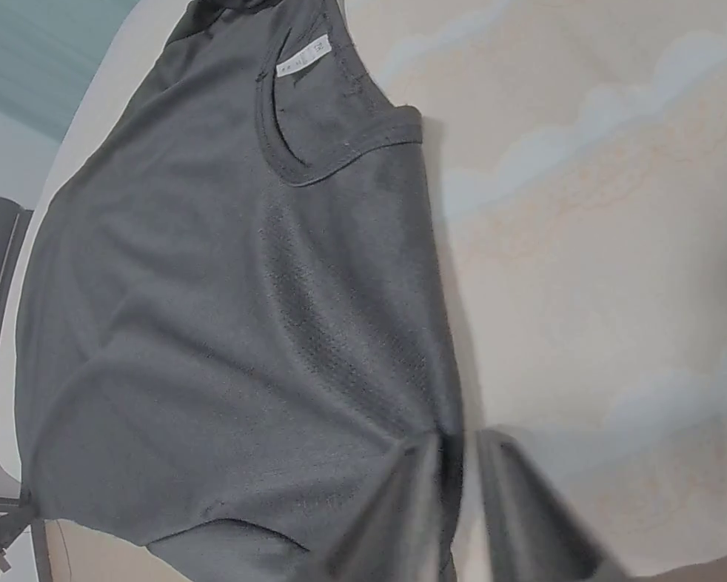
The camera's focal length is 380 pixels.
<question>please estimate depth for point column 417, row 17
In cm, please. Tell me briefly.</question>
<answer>Point column 417, row 17 sits 14.4 cm from the camera.</answer>
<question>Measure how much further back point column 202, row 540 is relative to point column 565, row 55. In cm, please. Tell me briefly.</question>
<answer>The extra depth of point column 202, row 540 over point column 565, row 55 is 3.8 cm.</answer>
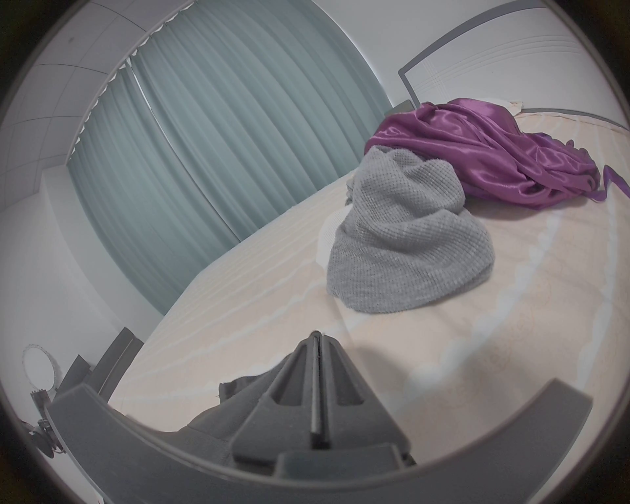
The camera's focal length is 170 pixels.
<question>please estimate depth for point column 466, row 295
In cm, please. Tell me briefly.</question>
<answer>Point column 466, row 295 sits 9.8 cm from the camera.</answer>
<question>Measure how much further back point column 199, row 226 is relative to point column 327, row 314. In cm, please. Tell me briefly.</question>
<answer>The extra depth of point column 199, row 226 over point column 327, row 314 is 114.9 cm.</answer>
